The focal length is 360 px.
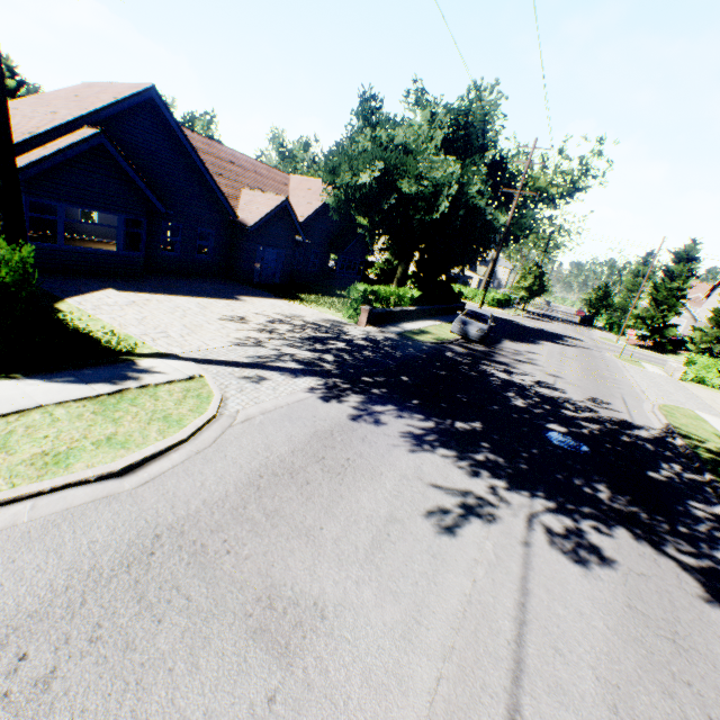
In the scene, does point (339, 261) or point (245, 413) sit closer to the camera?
point (245, 413)

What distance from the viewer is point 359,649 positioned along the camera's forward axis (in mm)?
3385

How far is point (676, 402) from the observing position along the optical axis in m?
17.4

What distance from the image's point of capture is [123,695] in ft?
8.80

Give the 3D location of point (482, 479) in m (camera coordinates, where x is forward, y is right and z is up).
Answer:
(6.71, 2.27, -2.23)

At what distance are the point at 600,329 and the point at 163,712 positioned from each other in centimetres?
6894

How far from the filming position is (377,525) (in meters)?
4.96

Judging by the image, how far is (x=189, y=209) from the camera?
60.5ft

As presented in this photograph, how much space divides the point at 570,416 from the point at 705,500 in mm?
3824

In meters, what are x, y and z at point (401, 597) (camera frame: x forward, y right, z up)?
(3.99, 0.46, -2.64)

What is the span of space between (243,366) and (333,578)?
6.17 metres

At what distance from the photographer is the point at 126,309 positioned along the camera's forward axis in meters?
11.4

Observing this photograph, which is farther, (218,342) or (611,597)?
(218,342)

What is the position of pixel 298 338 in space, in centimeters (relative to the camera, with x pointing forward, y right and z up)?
(1291, -220, 79)

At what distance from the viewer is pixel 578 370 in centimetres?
1948

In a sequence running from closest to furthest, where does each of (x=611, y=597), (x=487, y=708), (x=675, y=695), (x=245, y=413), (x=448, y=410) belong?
(x=487, y=708), (x=675, y=695), (x=611, y=597), (x=245, y=413), (x=448, y=410)

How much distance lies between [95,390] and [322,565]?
16.8 feet

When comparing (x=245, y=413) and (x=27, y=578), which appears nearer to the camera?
(x=27, y=578)

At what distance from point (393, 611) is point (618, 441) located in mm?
9715

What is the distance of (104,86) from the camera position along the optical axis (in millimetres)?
16125

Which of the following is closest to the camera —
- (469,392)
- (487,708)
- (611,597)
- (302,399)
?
(487,708)

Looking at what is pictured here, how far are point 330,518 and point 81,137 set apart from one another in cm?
1564

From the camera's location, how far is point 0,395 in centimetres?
562
